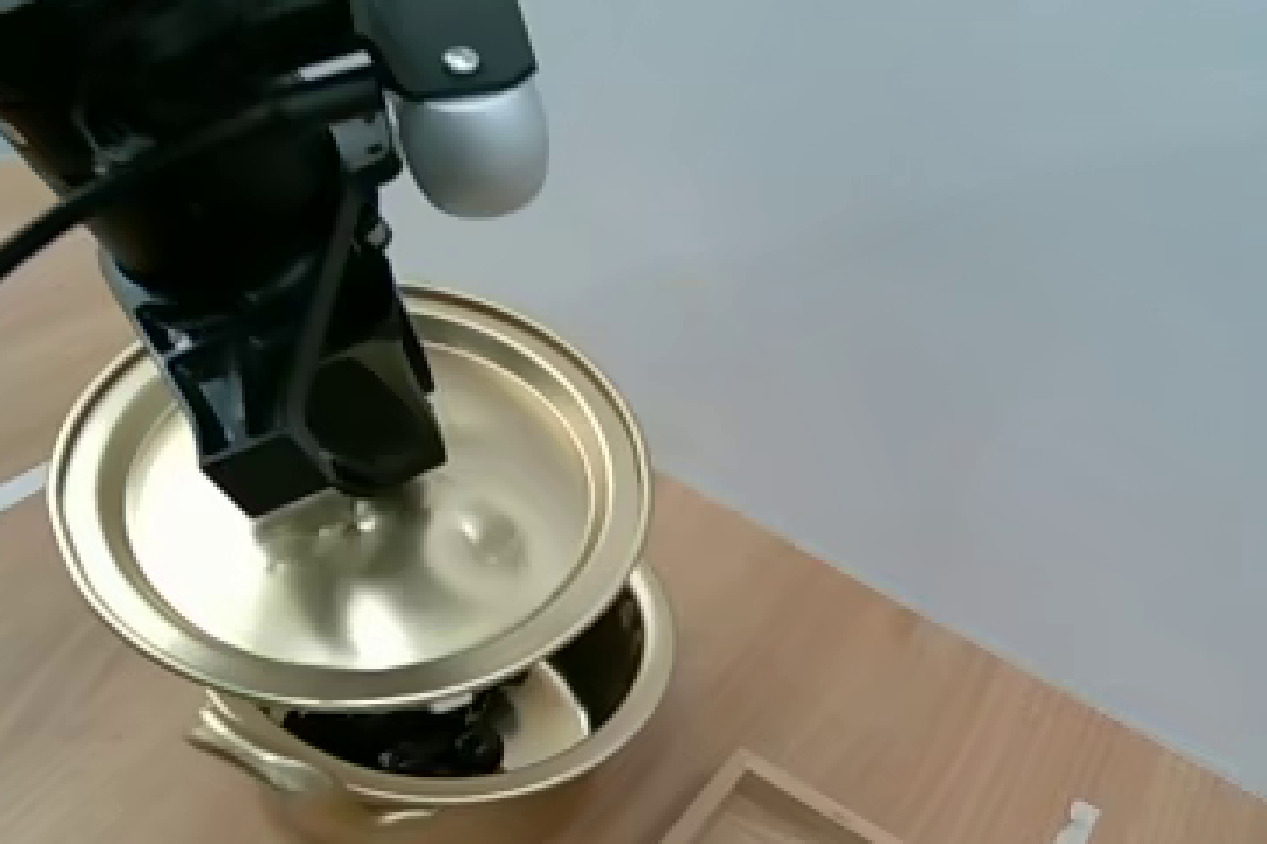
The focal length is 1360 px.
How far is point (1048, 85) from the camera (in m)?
0.481
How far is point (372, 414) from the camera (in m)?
0.359
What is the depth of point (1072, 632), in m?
0.610
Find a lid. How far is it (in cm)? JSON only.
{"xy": [362, 604], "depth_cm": 38.8}
